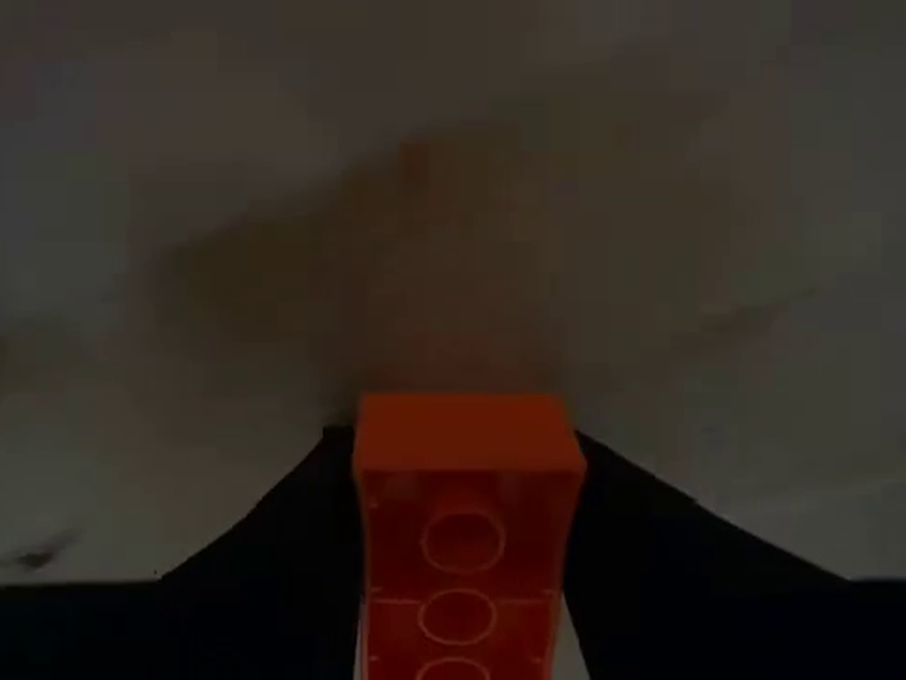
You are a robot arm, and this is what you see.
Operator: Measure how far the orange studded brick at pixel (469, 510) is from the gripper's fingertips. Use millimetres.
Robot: 27
